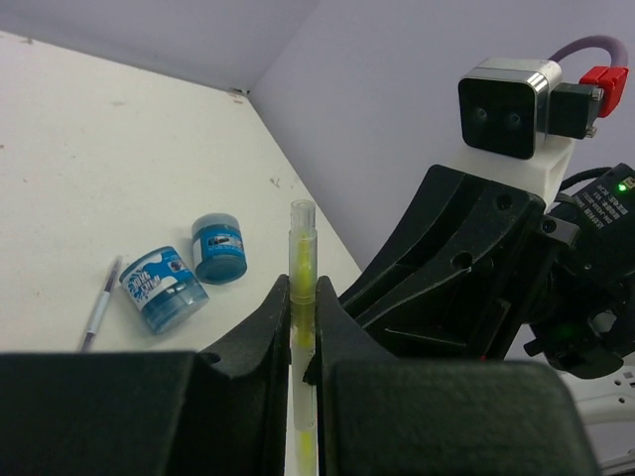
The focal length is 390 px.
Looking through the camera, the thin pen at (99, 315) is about 37.6cm away.
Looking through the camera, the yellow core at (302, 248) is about 12.8cm away.
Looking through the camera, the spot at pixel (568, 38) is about 61.2cm away.
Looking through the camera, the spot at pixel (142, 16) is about 63.8cm away.
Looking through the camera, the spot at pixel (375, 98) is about 79.3cm away.
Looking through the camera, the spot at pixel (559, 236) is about 17.0cm away.
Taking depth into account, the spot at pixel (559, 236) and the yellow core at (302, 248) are 11.9cm apart.
